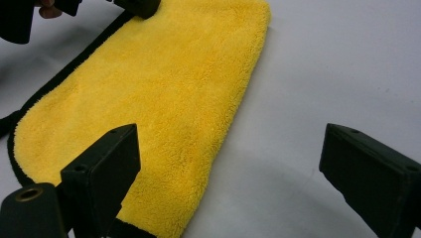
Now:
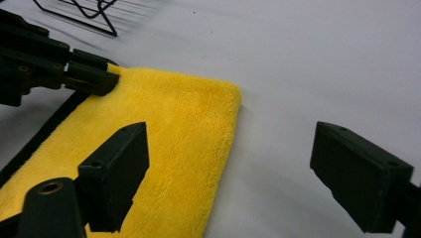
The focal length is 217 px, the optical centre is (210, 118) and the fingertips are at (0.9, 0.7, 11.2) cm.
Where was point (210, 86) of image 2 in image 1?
[245, 3]
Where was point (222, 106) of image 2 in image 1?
[255, 17]
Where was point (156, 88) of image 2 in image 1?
[195, 9]
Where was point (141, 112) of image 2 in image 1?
[183, 26]
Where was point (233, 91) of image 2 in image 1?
[265, 6]
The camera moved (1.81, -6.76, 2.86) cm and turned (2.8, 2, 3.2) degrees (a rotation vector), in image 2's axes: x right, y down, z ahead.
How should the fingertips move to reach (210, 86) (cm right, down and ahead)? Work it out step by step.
In image 1: (245, 3)
Lens distortion: small
Without the rotation = (245, 3) rotated by (-2.8, -2, -3.2) degrees = (231, 15)
Parallax in y = 15 - 86 = -71 px
Pixels from centre = 15 - 118 = -103 px
Depth = (focal length * move down - pixels from centre * move ahead) / parallax = (217 * (-6.76) - (-103) * 2.86) / (-71) = (-1466.92 - (-294.58)) / (-71) = -1172.34 / (-71) = 16.5 cm
Right of the camera = (x - centre x) * depth / focal length = (210 - 210) * 16.5 / 217 = 0.0 cm
Down from the camera = (y - centre y) * depth / focal length = (86 - 118) * 16.5 / 217 = -2.4 cm
From the fingertips = (right, down, depth) - fingertips = (0.0, -2.4, 16.5) - (0.9, 0.7, 11.2) = (-0.9, -3.1, 5.3) cm
If I closed now, would that point be between the fingertips? no
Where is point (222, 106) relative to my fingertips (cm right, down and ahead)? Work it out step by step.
In image 1: (255, 17)
Lens distortion: small
Without the rotation = (255, 17) rotated by (-2.8, -2, -3.2) degrees = (241, 28)
Parallax in y = 28 - 106 = -78 px
Pixels from centre = 28 - 118 = -90 px
Depth = (focal length * move down - pixels from centre * move ahead) / parallax = (217 * (-6.76) - (-90) * 2.86) / (-78) = (-1466.92 - (-257.4)) / (-78) = -1209.52 / (-78) = 15.5 cm
Right of the camera = (x - centre x) * depth / focal length = (222 - 210) * 15.5 / 217 = 0.9 cm
Down from the camera = (y - centre y) * depth / focal length = (106 - 118) * 15.5 / 217 = -0.9 cm
From the fingertips = (right, down, depth) - fingertips = (0.9, -0.9, 15.5) - (0.9, 0.7, 11.2) = (0.0, -1.6, 4.3) cm
If I closed now, would that point be between the fingertips? no
